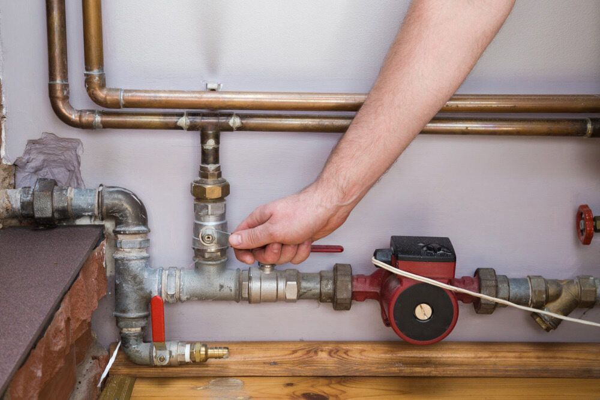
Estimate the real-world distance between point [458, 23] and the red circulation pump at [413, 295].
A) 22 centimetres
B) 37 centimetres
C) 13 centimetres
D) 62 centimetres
B) 37 centimetres

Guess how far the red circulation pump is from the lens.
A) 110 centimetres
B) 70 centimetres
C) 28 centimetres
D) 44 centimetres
A) 110 centimetres

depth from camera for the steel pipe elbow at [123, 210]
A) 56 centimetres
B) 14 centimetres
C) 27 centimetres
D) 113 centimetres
D) 113 centimetres

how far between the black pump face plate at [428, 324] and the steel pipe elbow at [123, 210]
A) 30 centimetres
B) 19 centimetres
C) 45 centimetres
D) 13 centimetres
C) 45 centimetres

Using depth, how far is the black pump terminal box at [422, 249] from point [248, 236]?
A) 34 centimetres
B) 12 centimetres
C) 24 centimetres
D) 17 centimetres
C) 24 centimetres

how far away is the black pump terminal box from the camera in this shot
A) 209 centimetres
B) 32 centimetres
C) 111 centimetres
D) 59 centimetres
C) 111 centimetres

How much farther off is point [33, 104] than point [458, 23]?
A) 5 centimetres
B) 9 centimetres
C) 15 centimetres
C) 15 centimetres

